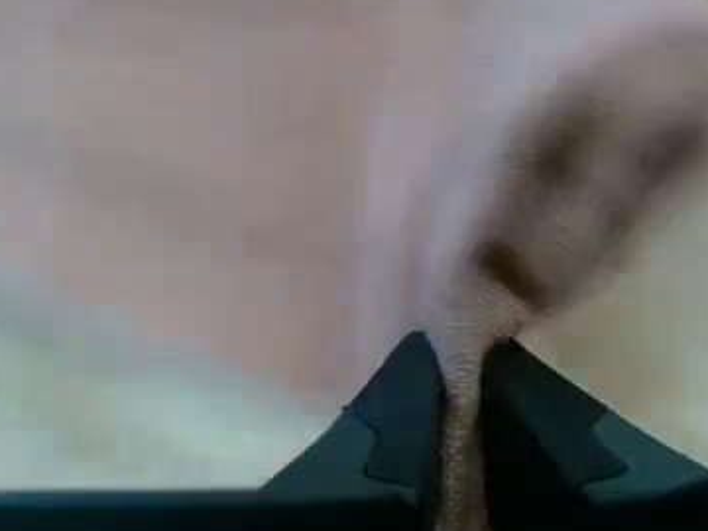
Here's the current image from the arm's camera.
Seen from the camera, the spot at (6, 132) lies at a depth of 23.7 centimetres.
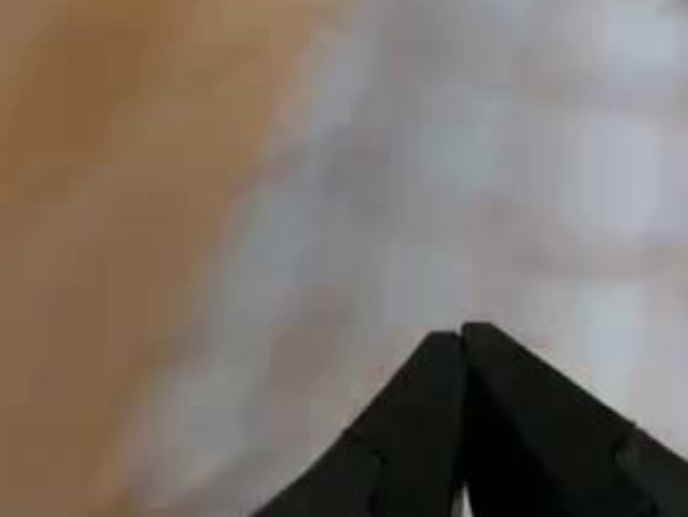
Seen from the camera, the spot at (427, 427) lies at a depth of 7.5 centimetres.
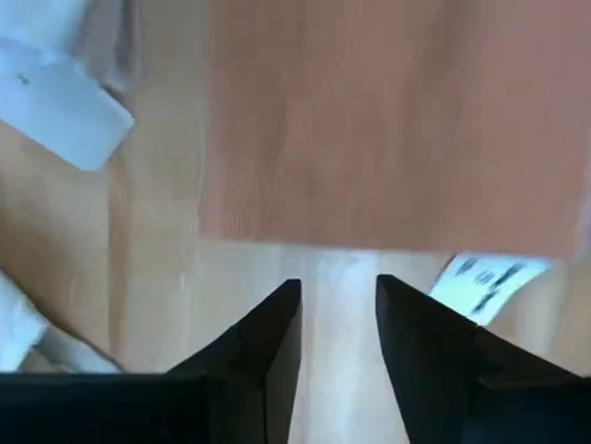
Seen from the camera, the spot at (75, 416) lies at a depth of 3.5 centimetres.
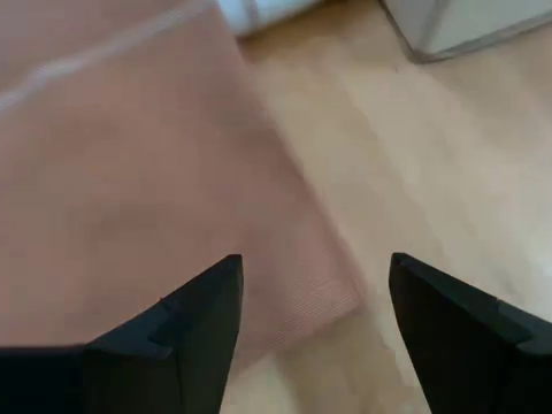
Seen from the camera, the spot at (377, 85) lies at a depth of 19.3 centimetres.
